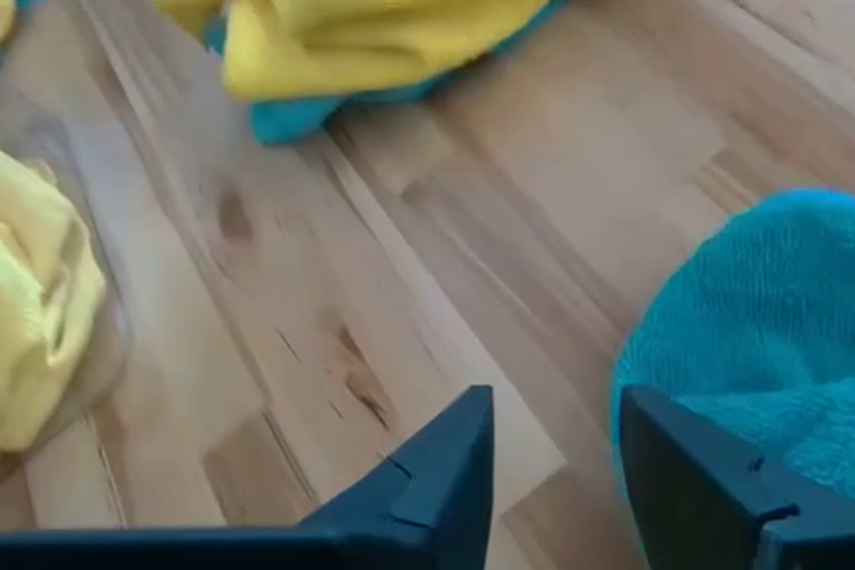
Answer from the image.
Operator question: is the yellow microfiber towel at (16, 275) on the right of the gripper? Write 1 for yes and 0 for no.
0
Can you tell me the distance from the gripper's fingers to the teal towel at (785, 338) in inches? A rough figure will do. Just the number.
5
if the hand moves 10 inches straight ahead, does it still fall short of the yellow microfiber towel at (16, 275)
Write 1 for yes and 0 for no.
0
